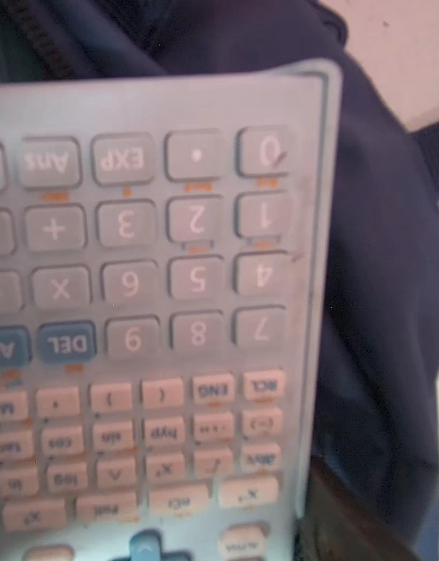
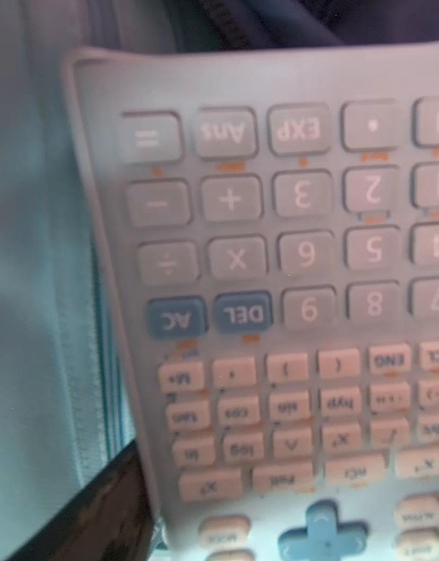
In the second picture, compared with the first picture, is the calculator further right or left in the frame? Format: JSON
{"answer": "right"}
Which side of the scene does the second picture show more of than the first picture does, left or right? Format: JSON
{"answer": "left"}
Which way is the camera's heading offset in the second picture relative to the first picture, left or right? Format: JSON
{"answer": "left"}
